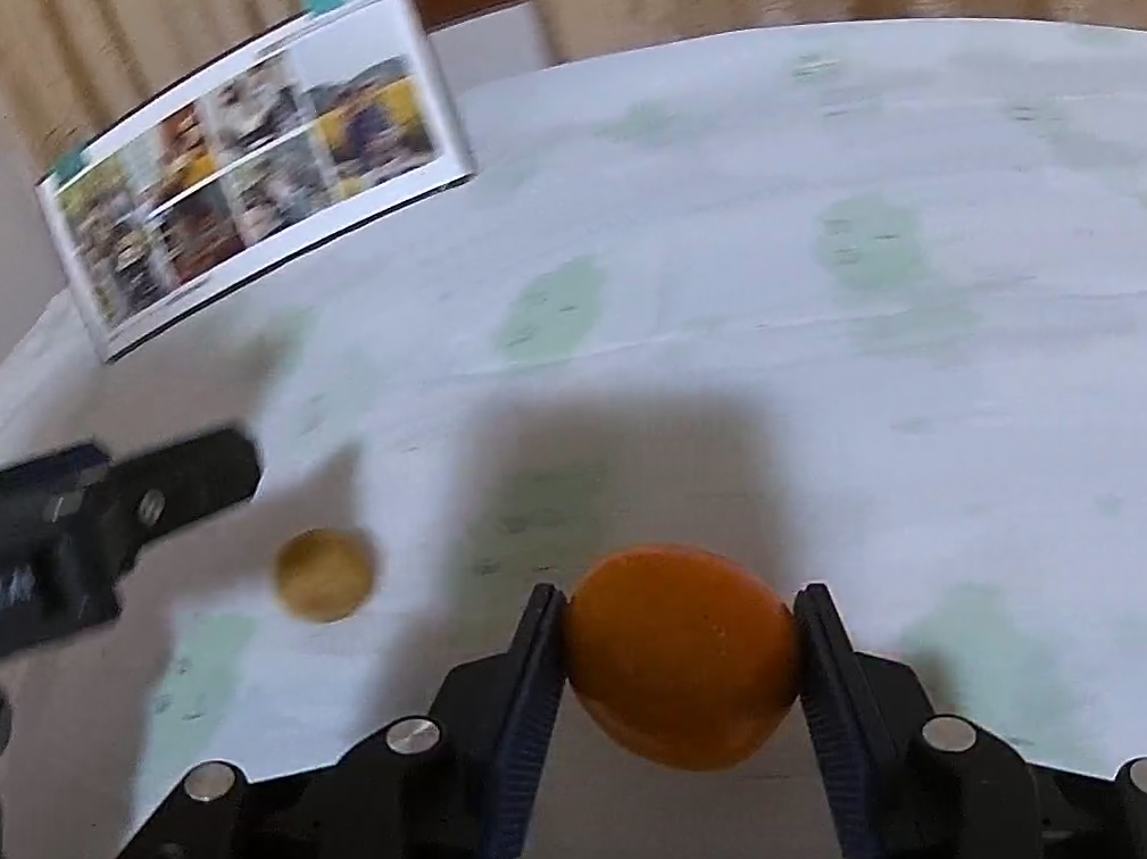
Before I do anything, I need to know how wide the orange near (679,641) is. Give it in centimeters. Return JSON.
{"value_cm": 3.6}
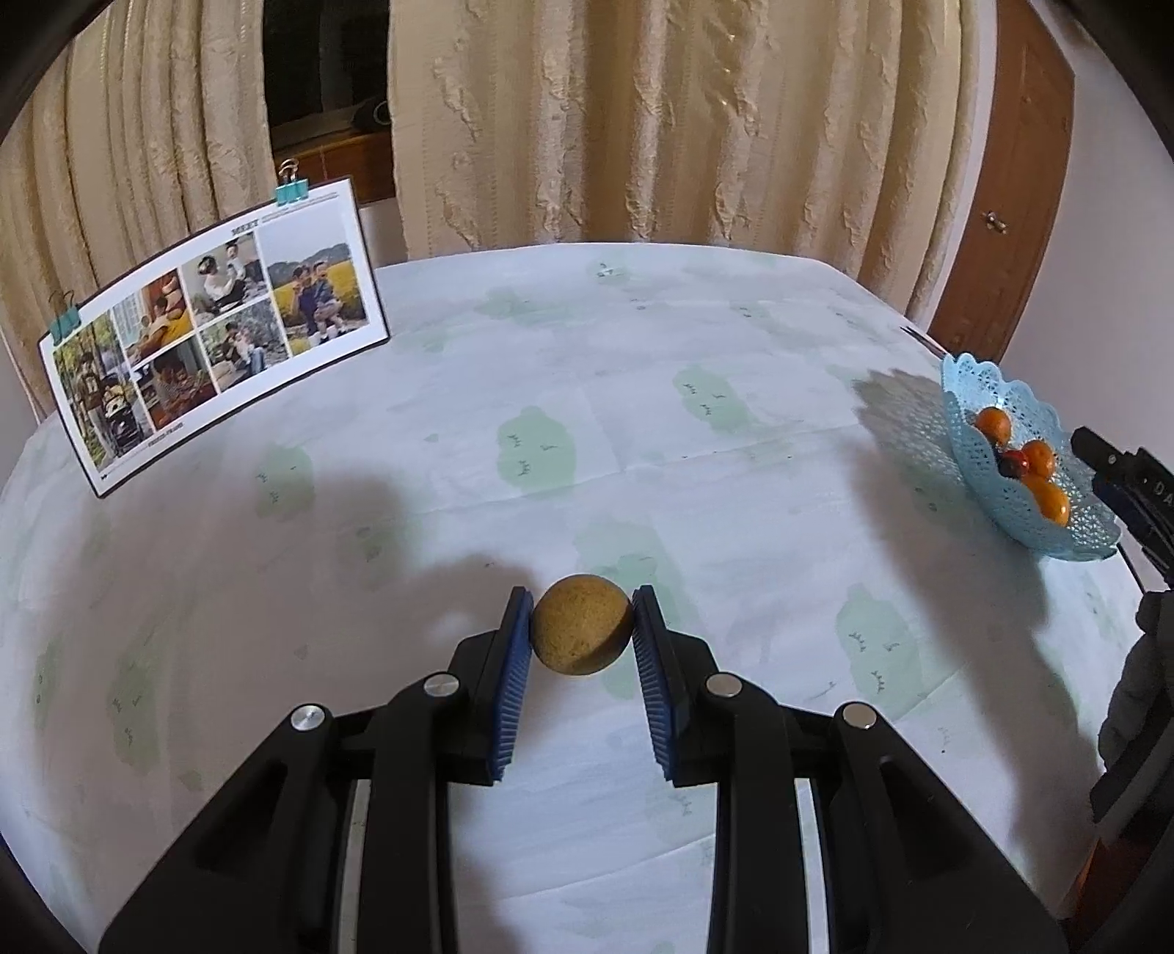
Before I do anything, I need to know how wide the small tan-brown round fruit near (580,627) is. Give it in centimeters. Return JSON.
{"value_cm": 2.5}
